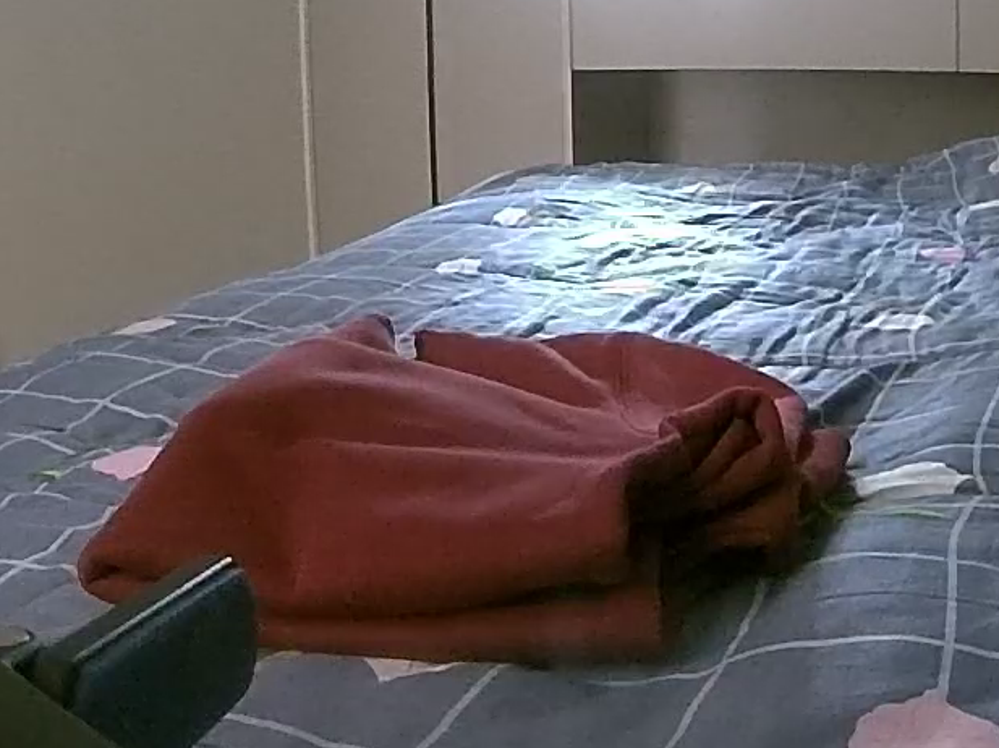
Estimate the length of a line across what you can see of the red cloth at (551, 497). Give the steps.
True span ~ 23.8 cm
Edges: (146, 470), (802, 515)
Apparent span = sqrt((802 - 146)**2 + (515 - 470)**2) = 658 px
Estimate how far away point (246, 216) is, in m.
2.152
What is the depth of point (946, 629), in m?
0.356
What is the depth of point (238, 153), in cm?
212.2
